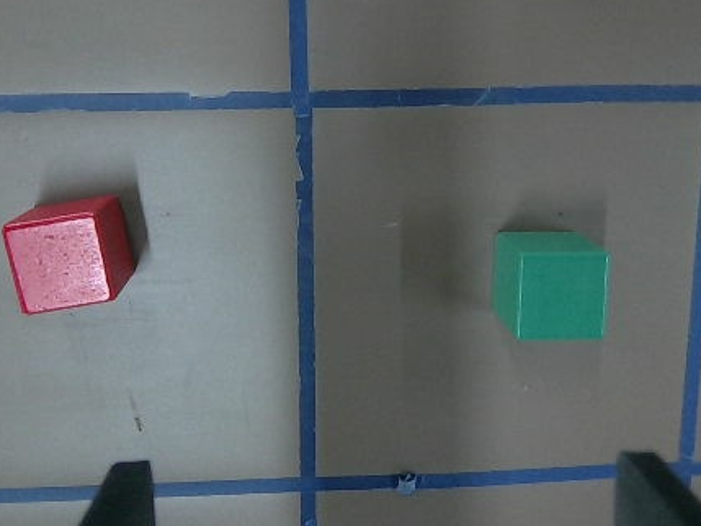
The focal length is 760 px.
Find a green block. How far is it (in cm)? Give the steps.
Location: (549, 273)
Edges: (494, 285), (607, 285)
Span in pixels = 607 - 494 = 113 px
Actual span ~ 6.3 cm
Distance from the camera = focal length * actual span / span in pixels = 760 * 6.3 / 113 = 42.4 cm
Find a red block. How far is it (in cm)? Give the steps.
Location: (71, 252)
Edges: (10, 265), (127, 244)
Span in pixels = sqrt((127 - 10)**2 + (265 - 244)**2) = 119 px
Actual span ~ 6.2 cm
Distance from the camera = focal length * actual span / span in pixels = 760 * 6.2 / 119 = 39.6 cm
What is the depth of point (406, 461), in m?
0.474
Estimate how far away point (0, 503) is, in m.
0.467
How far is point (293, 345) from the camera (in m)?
0.456
